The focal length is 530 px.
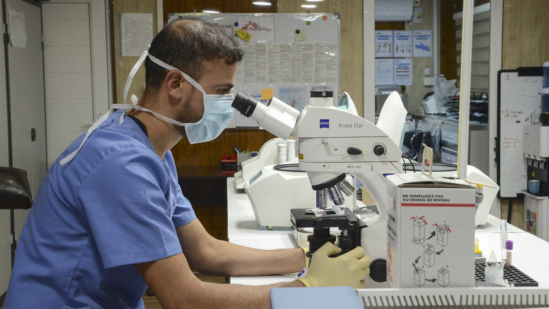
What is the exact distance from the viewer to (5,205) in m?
1.64

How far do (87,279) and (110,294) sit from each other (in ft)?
0.24

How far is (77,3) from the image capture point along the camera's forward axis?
413 centimetres

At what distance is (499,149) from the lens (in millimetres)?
4320

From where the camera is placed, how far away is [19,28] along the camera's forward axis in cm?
364

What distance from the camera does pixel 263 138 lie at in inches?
169

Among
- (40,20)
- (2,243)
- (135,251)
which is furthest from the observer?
(40,20)

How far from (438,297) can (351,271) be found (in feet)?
0.99

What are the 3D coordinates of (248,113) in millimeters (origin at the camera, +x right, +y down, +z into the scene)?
(-76, -119, 1553)

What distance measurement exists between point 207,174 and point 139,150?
2659mm

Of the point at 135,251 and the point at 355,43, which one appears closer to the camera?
the point at 135,251

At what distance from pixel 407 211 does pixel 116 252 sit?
1.99 ft

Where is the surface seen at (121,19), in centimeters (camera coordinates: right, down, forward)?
(-119, -104, 413)

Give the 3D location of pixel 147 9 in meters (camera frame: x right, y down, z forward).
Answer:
(-0.98, -1.12, 4.13)

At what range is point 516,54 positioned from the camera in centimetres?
429

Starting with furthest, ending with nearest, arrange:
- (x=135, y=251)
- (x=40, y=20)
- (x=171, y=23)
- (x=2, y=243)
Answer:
(x=40, y=20) → (x=2, y=243) → (x=171, y=23) → (x=135, y=251)

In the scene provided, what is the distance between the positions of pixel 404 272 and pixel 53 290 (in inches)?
29.9

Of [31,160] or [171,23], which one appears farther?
[31,160]

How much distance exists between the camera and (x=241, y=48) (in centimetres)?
147

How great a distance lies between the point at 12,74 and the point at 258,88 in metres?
1.76

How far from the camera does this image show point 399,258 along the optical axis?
1084 millimetres

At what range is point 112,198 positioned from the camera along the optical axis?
112 cm

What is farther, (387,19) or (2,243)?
(387,19)
